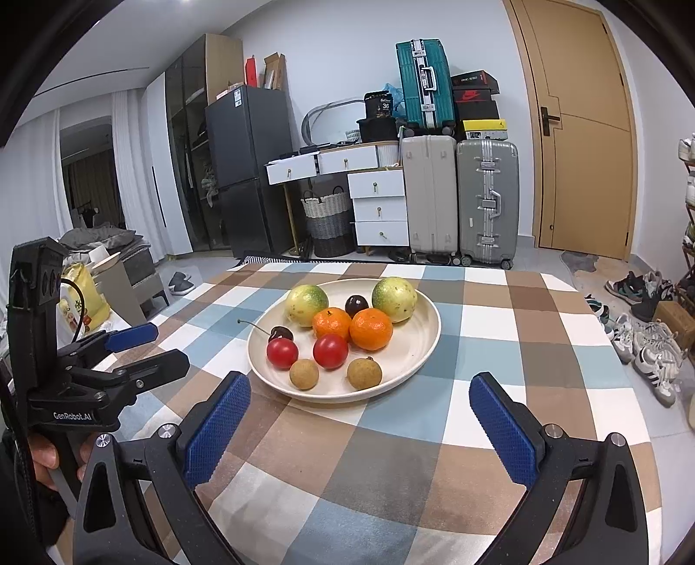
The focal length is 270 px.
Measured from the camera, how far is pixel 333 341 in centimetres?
24.4

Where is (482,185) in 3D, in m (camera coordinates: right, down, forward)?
(0.688, -0.643, 1.282)

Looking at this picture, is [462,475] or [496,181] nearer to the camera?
[462,475]

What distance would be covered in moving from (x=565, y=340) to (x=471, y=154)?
136.0 centimetres

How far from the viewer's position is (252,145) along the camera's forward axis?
169.6 cm

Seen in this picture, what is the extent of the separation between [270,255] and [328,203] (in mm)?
713

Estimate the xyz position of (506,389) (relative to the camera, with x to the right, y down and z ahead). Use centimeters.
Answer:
(12.9, 7.8, 19.9)

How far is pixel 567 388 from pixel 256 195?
2204 millimetres

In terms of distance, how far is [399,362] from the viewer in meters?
0.25

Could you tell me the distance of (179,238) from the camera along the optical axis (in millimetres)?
2710

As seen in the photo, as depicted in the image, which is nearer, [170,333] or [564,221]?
[170,333]

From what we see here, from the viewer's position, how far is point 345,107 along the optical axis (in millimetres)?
1727

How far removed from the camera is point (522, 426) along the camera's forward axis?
0.07 metres

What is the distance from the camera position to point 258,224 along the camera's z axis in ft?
6.67

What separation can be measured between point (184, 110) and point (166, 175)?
2.804ft

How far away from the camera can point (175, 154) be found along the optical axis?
2.13 meters

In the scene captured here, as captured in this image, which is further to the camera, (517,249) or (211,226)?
(211,226)
